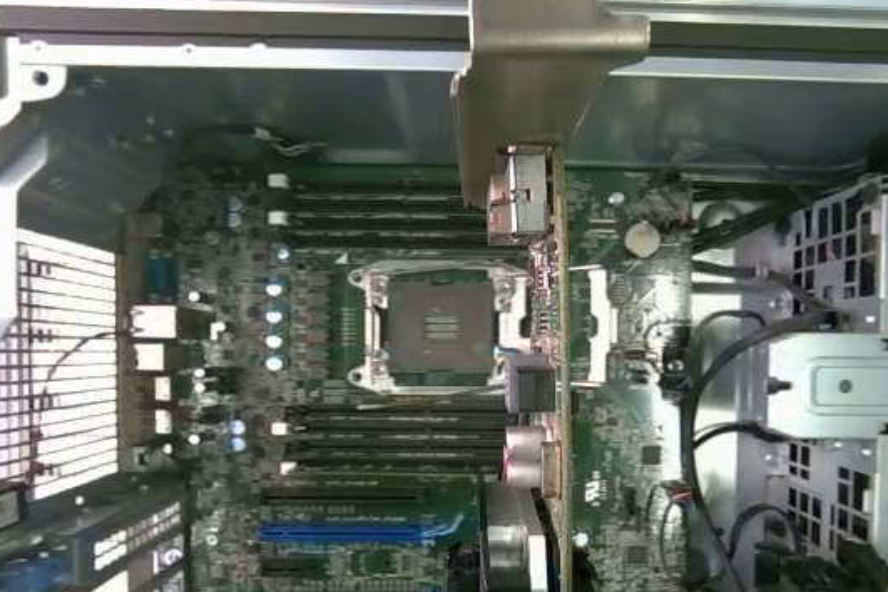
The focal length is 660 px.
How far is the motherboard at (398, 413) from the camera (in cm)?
36.6
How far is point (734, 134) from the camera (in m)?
0.305
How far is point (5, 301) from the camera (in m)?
0.234
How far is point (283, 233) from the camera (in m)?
0.366
